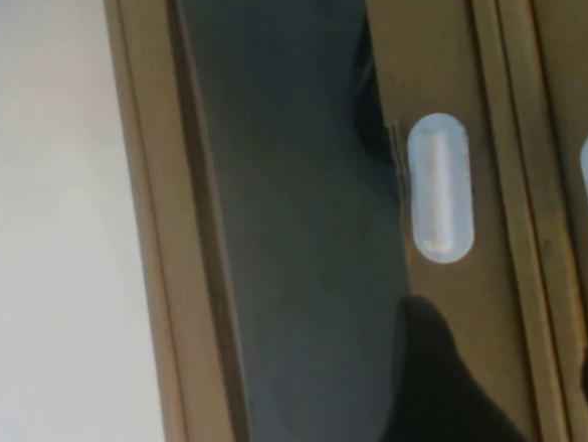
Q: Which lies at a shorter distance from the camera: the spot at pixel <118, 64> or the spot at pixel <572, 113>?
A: the spot at pixel <572, 113>
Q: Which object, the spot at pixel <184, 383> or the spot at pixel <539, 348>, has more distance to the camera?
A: the spot at pixel <184, 383>
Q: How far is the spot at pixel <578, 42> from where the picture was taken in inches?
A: around 5.6 inches
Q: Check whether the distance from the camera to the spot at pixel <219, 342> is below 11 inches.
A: yes
